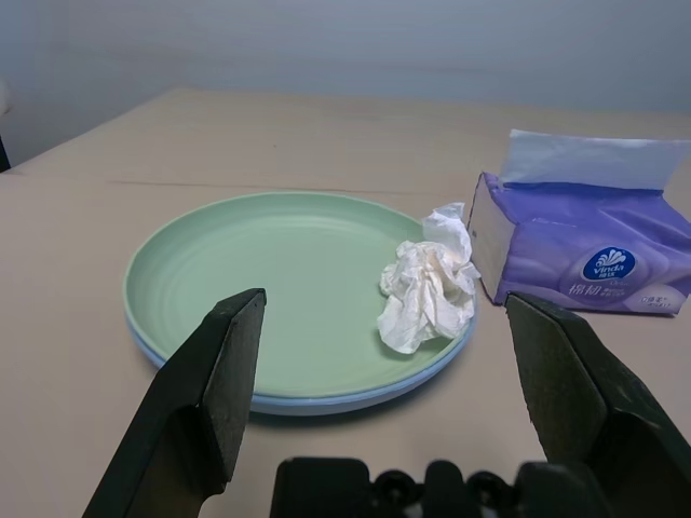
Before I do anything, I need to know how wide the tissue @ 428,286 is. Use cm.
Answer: 5.3 cm
